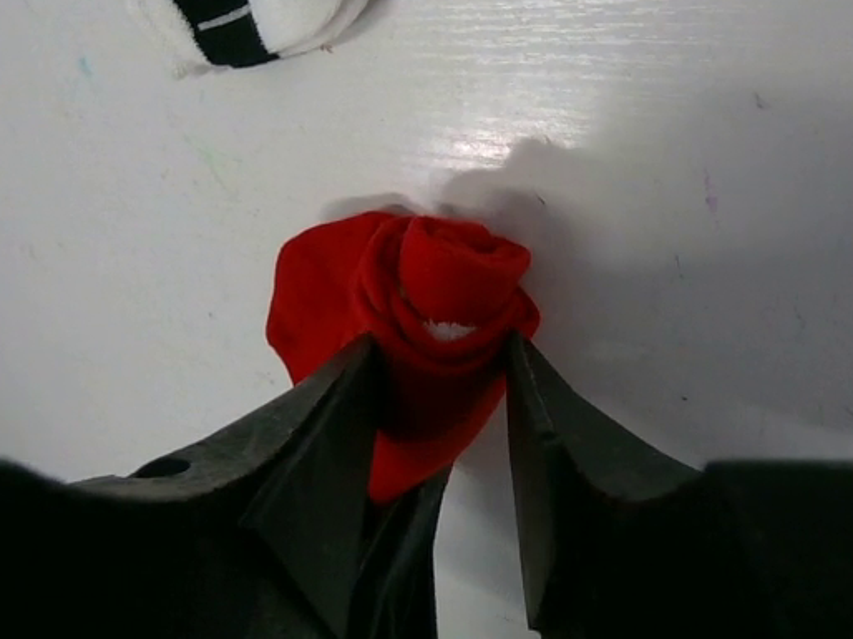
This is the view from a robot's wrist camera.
How far from the camera would you say the red sock seen at (425,282) is (inches)? Use a full sentence.

The picture puts the red sock seen at (425,282) at a depth of 5.2 inches.

For the red sock seen at (425,282), what's the left/right correction for the gripper (inches)? Use a full sentence.

Measured sideways from the fingers, the position of the red sock seen at (425,282) is 0.1 inches left.

